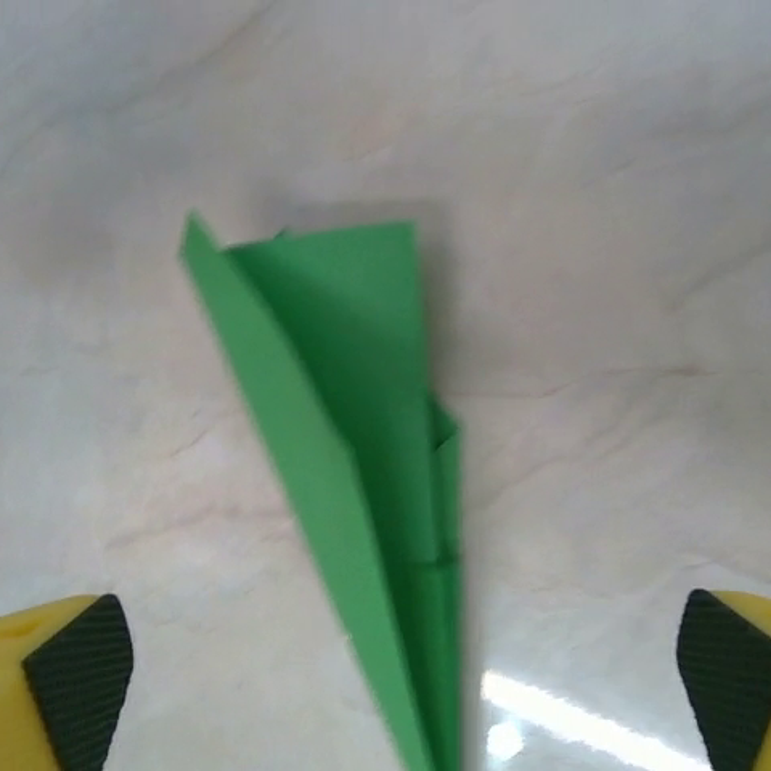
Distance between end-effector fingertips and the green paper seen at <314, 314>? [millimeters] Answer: It's 125mm.
